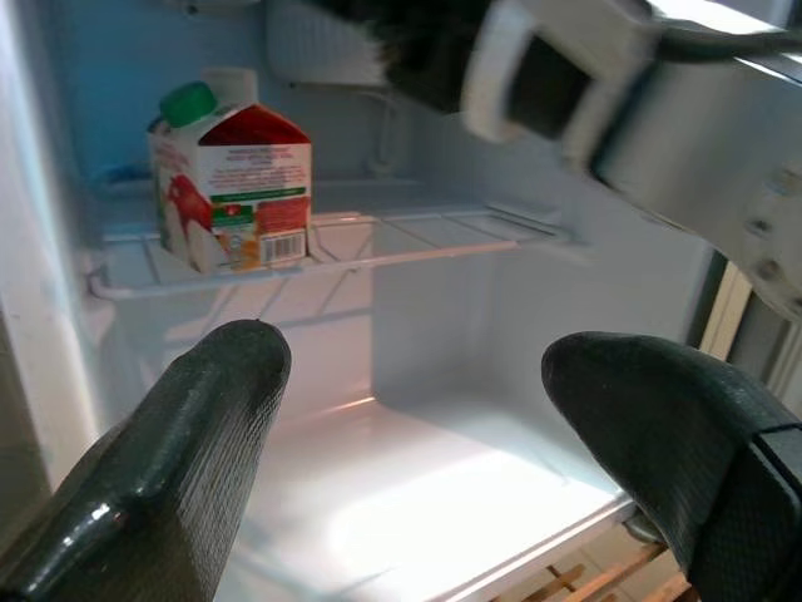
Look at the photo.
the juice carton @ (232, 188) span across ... 9 cm
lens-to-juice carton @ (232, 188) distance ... 28 cm
